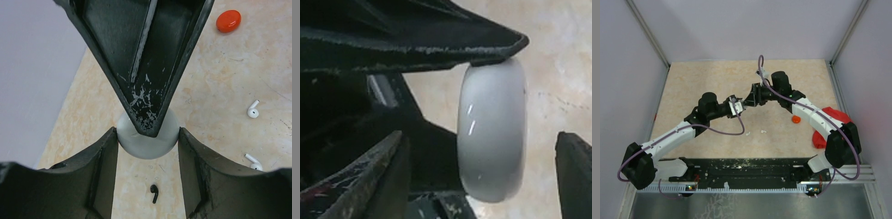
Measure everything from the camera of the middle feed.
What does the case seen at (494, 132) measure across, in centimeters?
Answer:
2.1 centimeters.
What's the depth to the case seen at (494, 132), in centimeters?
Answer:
13.6 centimeters.
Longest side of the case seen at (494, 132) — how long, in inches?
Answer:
1.7 inches.
